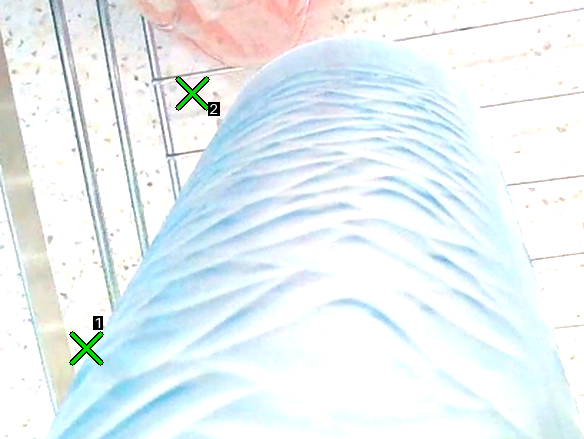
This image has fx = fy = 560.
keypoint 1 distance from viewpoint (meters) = 0.26
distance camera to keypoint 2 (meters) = 0.25
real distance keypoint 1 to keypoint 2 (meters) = 0.13
